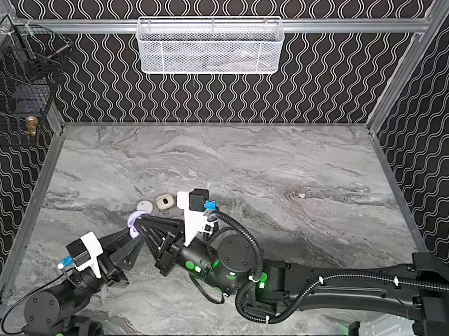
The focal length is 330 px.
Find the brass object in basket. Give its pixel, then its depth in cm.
(31, 121), 83.7 cm
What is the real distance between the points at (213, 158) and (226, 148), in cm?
6.6
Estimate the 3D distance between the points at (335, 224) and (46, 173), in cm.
95.6
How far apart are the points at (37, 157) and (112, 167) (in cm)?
27.0
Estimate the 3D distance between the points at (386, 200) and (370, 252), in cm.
19.5
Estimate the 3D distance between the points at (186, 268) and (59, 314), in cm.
20.8
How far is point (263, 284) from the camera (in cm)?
53.1
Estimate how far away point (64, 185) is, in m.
1.067
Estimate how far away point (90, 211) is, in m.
1.005
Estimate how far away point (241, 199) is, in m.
1.031
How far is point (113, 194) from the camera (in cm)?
104.0
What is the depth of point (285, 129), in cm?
122.3
